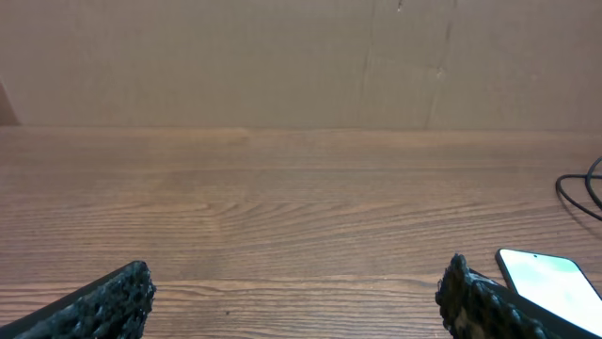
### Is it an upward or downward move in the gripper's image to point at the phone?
Down.

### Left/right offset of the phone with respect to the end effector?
Right: 24.3 centimetres.

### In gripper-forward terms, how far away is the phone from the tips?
15.4 centimetres.

